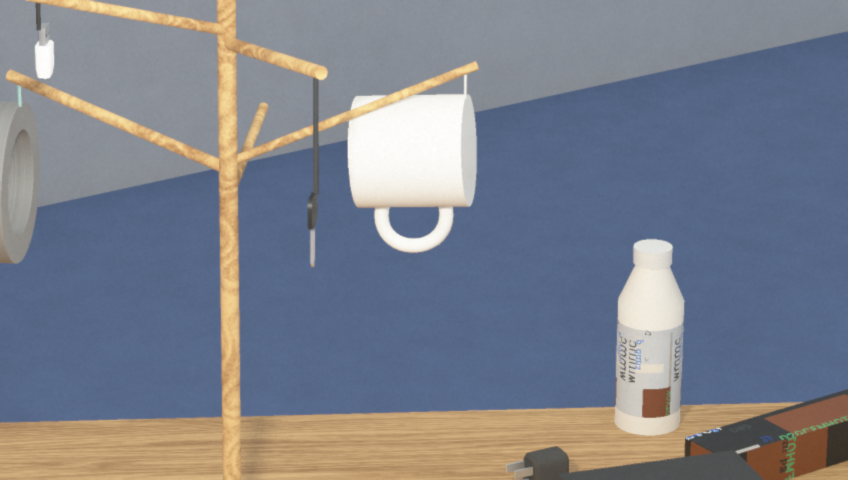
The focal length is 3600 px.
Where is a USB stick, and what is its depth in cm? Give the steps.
Pixel: (44, 53)
Edges: (44, 23), (44, 77)
Apparent size = 77 - 23 = 54 px
True size: about 3.5 cm
Distance from the camera = focal length * true size / apparent size = 3600 * 3.5 / 54 = 233.3 cm
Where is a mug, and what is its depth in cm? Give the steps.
Pixel: (413, 161)
Edges: (411, 96), (414, 251)
Apparent size = sqrt((414 - 411)^2 + (251 - 96)^2) = 155 px
True size: about 11.5 cm
Distance from the camera = focal length * true size / apparent size = 3600 * 11.5 / 155 = 267.1 cm
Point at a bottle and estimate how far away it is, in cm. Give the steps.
Pixel: (649, 344)
Edges: (647, 434), (653, 239)
Apparent size = sqrt((653 - 647)^2 + (434 - 239)^2) = 195 px
True size: about 15.5 cm
Distance from the camera = focal length * true size / apparent size = 3600 * 15.5 / 195 = 286.2 cm
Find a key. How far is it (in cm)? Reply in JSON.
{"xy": [312, 222], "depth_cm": 235.6}
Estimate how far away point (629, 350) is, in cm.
280.5
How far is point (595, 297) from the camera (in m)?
4.750
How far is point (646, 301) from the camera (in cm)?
278.8
